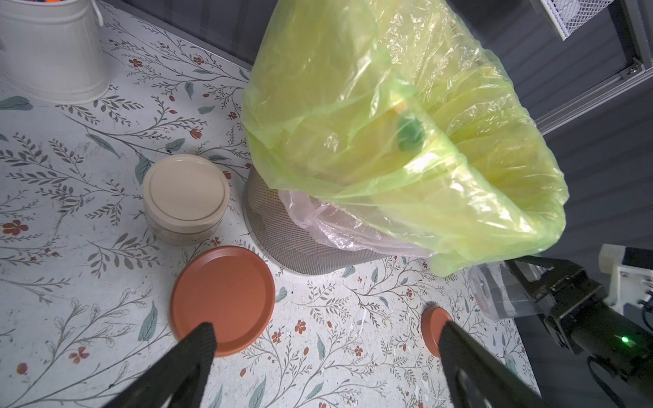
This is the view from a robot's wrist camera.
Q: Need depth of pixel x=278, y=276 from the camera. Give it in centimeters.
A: 32.9 cm
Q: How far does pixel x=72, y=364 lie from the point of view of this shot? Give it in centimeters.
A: 20.2 cm
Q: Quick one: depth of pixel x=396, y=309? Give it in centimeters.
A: 42.6 cm
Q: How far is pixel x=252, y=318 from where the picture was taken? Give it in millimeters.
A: 191 mm
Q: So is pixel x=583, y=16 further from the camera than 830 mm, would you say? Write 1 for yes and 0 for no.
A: 0
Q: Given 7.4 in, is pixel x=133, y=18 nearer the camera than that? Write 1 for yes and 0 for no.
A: 0
